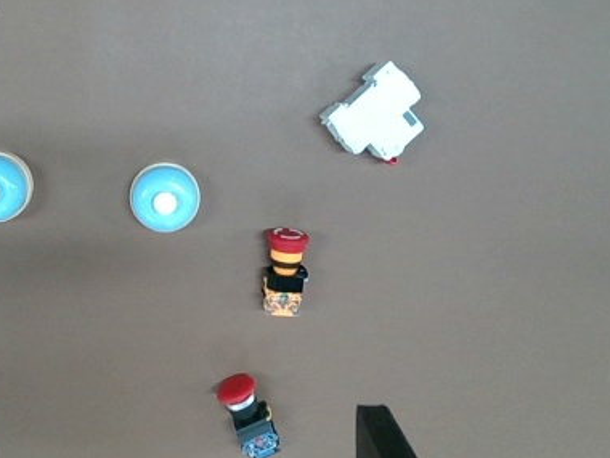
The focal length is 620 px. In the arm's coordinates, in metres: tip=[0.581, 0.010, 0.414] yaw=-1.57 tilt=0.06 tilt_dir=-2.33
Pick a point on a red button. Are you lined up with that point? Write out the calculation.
Red button: pixel (236, 389)
Where the gripper would land: (179, 193)
Gap right in the image ≈ 0.050 m
Gap up in the image ≈ -0.193 m
Image right, in the arm's axes = (cos(yaw), sin(yaw)) = (cos(-1.57), sin(-1.57)) = (0.001, -1.000)
Image up, in the arm's axes = (-sin(yaw), cos(yaw)) = (1.000, 0.001)
Move = gap right × image right + gap up × image up = 0.050 × (0.001, -1.000) + (-0.193) × (1.000, 0.001) = (-0.193, -0.050) m
Target = tip + move = (0.581, 0.010) + (-0.193, -0.050) = (0.388, -0.040) m
Length of the move = √((-0.193)² + (-0.050)²) = 0.199 m
Lined up (within 0.02 m)? 0.199 ≥ 0.02, so no
